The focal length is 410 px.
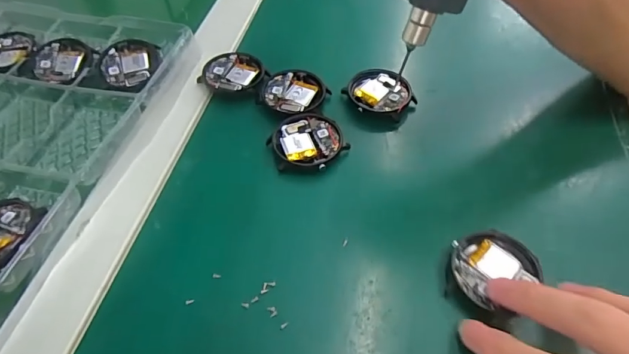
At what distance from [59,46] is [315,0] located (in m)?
0.334

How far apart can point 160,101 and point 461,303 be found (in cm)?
24.0

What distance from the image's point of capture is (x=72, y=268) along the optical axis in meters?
0.220

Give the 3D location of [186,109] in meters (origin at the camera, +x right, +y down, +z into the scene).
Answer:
(-0.092, -0.048, 0.295)

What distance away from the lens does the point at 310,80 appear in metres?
0.303

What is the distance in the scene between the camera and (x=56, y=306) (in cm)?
20.9

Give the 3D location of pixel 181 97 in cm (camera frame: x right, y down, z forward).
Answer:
(-9.8, -5.8, 30.3)

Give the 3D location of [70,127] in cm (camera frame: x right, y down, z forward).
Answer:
(-16.9, -3.4, 28.6)

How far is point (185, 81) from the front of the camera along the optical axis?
0.311 m

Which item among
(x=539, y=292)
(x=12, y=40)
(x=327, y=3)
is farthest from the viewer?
(x=327, y=3)

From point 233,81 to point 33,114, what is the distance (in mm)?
146

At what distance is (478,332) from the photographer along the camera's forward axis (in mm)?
186

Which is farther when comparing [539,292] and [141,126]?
[141,126]

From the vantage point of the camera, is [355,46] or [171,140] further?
[355,46]

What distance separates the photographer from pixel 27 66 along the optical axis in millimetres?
315

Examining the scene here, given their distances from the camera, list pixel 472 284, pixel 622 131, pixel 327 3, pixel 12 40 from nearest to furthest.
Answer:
pixel 472 284, pixel 622 131, pixel 12 40, pixel 327 3

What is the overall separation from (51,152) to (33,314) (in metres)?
0.113

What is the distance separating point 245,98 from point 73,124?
120mm

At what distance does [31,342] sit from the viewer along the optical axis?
0.649ft

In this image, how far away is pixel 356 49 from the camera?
60.8 cm

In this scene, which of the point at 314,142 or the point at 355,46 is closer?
the point at 314,142

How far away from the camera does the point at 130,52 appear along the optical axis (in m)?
0.313

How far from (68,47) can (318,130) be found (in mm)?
217
